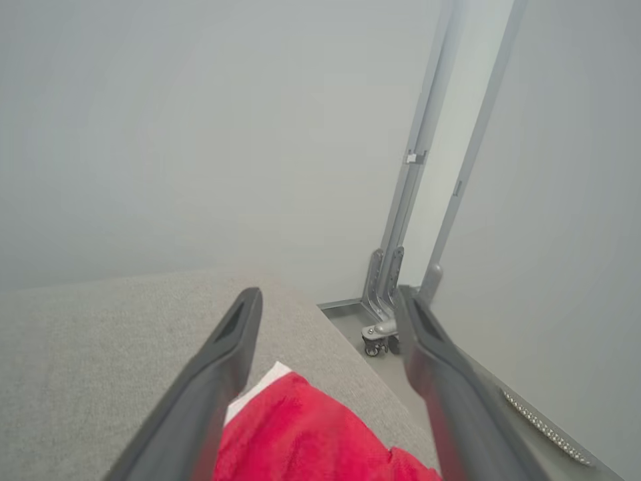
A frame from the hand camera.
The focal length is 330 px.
What depth would a depth sensor at the camera report for the spot at pixel [197, 117]? A rough figure will do. Spell it out. Five hundred eighty-seven millimetres
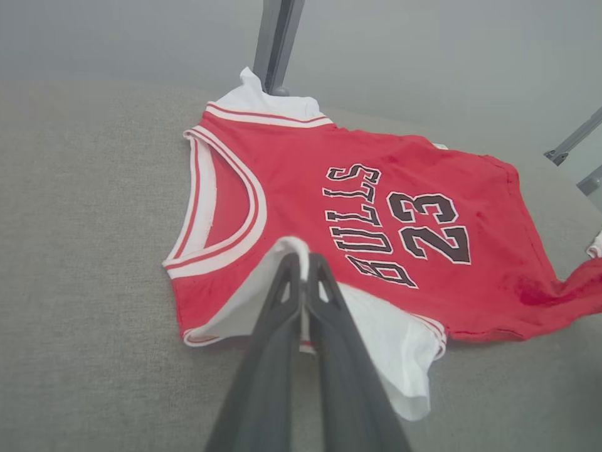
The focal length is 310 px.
What depth would a depth sensor at the camera report for the spot at pixel [448, 394]? A rough figure will do. Spell it out. Two hundred thirty-five millimetres
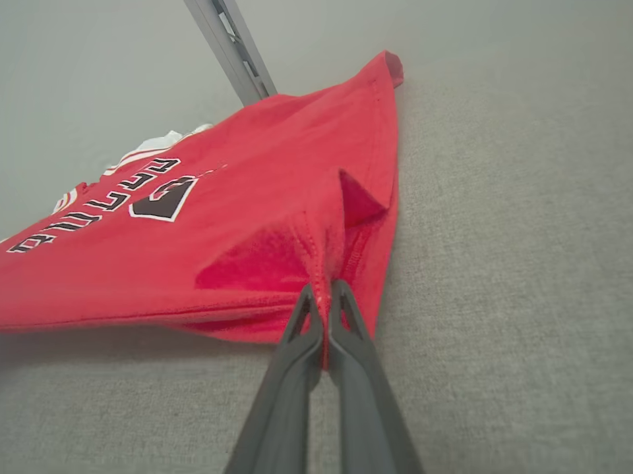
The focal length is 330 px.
What depth would a depth sensor at the camera report for the spot at pixel [116, 264]? A rough figure will do. Spell it out. Two hundred twelve millimetres
